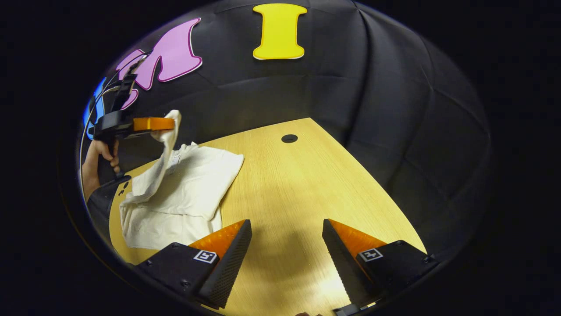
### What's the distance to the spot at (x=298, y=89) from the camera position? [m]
About 0.480 m.

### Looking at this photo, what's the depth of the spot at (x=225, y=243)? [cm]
About 9.2 cm.

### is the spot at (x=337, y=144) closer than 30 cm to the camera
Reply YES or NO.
NO.

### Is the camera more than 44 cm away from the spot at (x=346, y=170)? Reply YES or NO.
NO.

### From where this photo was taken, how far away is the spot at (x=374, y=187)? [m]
About 0.280 m.

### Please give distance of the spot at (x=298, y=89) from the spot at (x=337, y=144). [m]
About 0.282 m.

